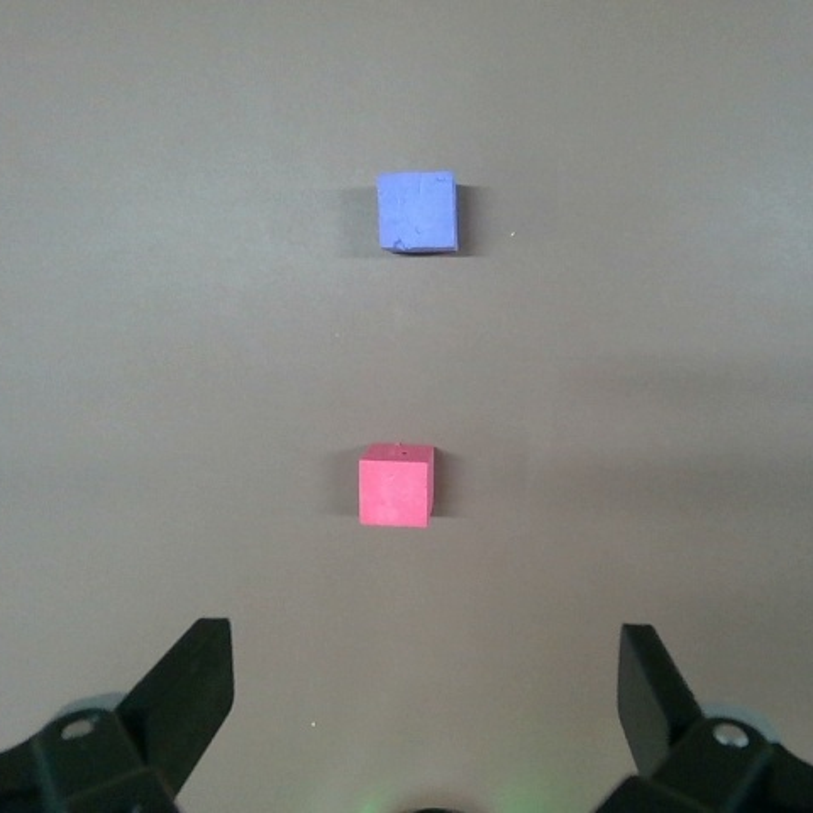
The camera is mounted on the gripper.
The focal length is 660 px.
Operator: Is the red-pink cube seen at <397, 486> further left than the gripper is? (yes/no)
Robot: Yes
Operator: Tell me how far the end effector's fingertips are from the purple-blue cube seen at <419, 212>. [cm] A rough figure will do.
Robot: Something like 43 centimetres.
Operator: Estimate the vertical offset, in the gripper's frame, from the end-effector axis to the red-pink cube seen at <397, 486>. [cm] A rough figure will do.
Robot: The gripper should go 4 centimetres down.
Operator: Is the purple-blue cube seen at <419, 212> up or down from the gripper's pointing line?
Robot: Move up.
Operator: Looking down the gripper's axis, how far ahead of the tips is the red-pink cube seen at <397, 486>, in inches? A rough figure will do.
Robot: That'd be 16 inches.
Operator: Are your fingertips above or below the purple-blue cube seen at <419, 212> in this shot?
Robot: The fingertips appear below the purple-blue cube seen at <419, 212> in the shot.
